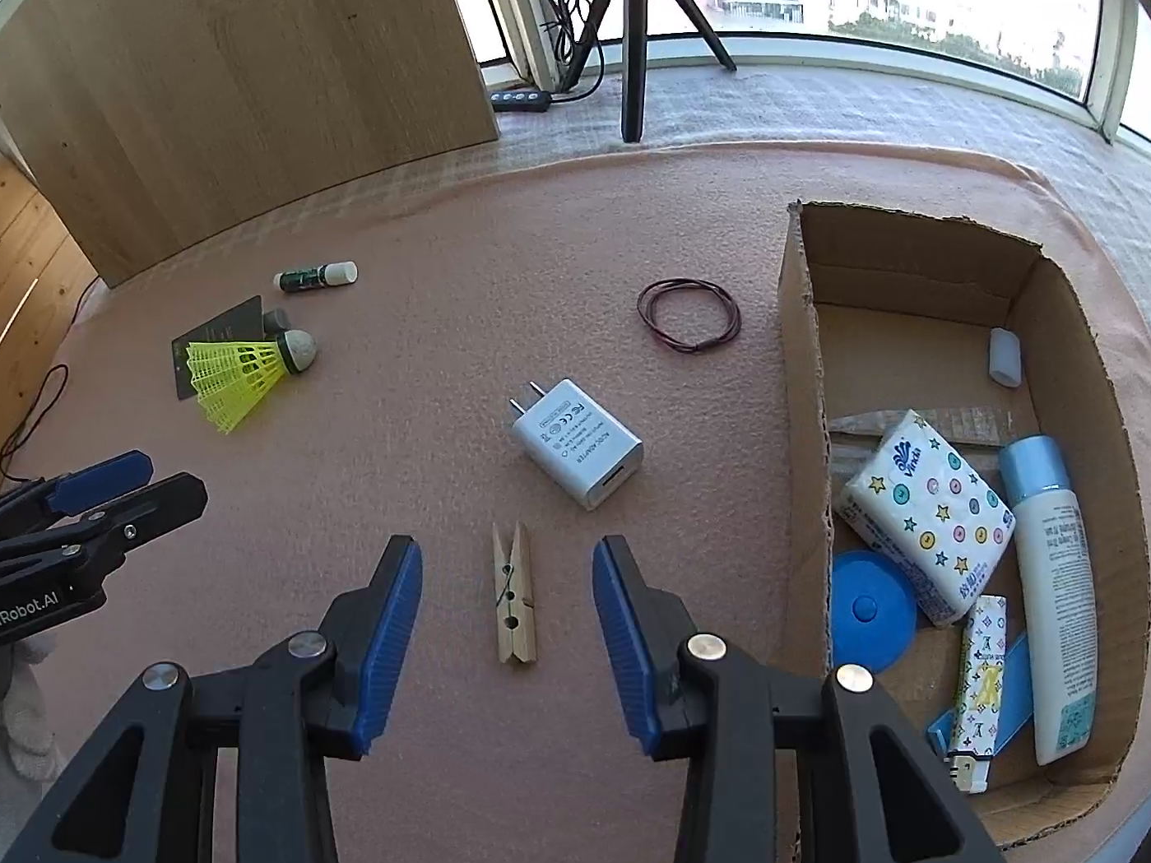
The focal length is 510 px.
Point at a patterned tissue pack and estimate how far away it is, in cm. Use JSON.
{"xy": [916, 503], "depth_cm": 14.3}
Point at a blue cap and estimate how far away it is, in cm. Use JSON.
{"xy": [870, 610], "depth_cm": 14.1}
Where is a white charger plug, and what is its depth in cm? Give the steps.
Location: (568, 432)
Edge pixels: (537, 401), (620, 482)
Apparent size = √((620 - 537)² + (482 - 401)²) = 116 px
True size ≈ 5.0 cm
Distance from the camera = focal length · true size / apparent size = 510 · 5.0 / 116 = 22.0 cm
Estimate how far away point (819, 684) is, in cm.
6.7
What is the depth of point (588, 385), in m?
0.247
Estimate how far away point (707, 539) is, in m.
0.195
